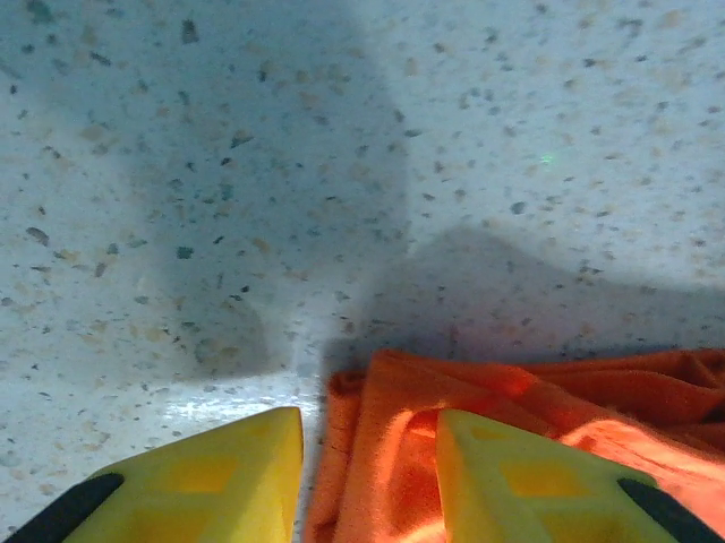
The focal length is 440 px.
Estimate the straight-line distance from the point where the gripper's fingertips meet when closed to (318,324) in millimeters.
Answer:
26

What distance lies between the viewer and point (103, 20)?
0.235 feet

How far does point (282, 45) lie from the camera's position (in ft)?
0.259

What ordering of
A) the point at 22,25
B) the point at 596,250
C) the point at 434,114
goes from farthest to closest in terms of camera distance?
the point at 596,250 → the point at 434,114 → the point at 22,25

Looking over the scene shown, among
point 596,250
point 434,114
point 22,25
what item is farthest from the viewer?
point 596,250

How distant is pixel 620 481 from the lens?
0.062 metres

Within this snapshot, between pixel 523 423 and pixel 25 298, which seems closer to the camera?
pixel 25 298

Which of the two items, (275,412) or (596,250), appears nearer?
(275,412)

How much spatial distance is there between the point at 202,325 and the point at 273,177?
0.036 metres

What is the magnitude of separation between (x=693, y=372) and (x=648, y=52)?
0.092 meters

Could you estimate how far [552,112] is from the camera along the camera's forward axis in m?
0.096

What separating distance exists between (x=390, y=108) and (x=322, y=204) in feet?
0.077

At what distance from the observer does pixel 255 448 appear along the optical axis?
0.072 meters

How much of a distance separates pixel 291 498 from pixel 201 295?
0.044m

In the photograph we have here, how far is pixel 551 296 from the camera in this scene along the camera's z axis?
0.114 meters

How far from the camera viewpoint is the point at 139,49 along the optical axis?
7.4 centimetres

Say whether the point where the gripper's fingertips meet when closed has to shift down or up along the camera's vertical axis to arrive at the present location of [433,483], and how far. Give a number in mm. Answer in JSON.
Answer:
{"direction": "down", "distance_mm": 21}

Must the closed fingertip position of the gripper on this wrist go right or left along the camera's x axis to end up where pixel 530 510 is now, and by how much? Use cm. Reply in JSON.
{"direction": "right", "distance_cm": 2.0}

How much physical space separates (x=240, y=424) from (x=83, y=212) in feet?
0.161

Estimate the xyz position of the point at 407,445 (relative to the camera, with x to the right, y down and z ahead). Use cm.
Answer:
(1.1, 4.3, 10.9)

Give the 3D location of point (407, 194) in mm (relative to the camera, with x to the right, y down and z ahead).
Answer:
(10, -17, 95)

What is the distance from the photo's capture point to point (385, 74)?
8.5cm

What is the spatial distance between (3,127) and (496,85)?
91 mm

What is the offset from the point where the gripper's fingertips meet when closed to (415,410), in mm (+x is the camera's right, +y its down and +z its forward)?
(11, -2, 8)

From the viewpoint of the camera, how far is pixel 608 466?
2.60 inches

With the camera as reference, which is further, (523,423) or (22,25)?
(523,423)

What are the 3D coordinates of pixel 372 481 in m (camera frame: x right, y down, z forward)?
(0.002, 0.051, 0.107)
